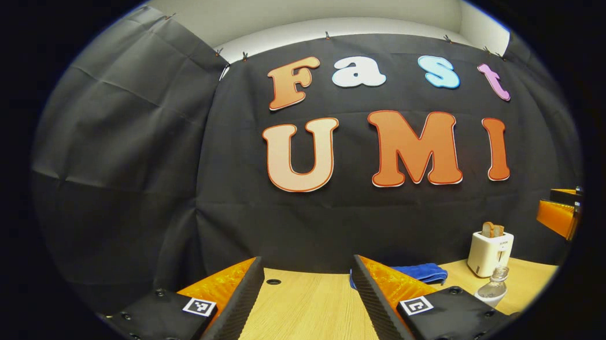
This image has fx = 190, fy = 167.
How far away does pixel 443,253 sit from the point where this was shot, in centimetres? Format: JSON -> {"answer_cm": 47.9}
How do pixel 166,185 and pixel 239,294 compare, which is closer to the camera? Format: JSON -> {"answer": "pixel 239,294"}
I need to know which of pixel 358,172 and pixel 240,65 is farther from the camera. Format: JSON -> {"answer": "pixel 240,65"}
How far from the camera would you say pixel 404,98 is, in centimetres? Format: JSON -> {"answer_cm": 61.6}
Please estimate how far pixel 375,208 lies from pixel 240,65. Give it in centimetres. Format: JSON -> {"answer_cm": 104.0}
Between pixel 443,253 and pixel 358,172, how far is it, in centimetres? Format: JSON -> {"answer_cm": 50.7}
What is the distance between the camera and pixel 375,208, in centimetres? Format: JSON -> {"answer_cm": 62.1}
